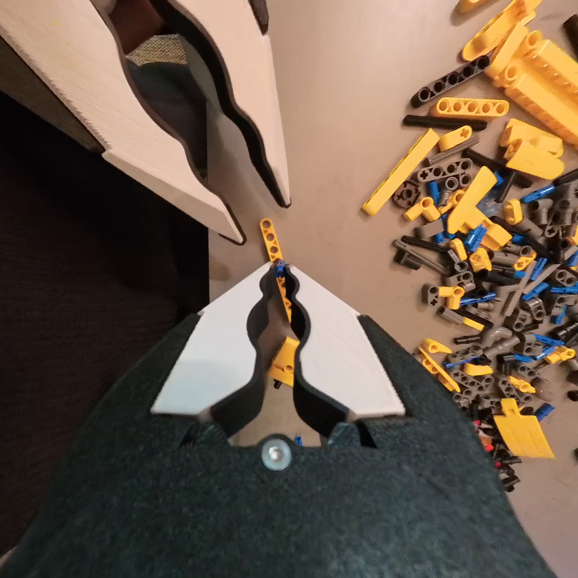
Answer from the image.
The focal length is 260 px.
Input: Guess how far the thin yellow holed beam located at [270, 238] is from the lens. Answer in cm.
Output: 16.5 cm
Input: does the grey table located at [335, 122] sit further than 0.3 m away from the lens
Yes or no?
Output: no
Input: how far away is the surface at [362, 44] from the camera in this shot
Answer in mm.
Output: 143 mm
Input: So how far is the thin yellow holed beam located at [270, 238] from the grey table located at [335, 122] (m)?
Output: 0.076 m
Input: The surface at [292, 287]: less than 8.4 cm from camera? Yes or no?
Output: no
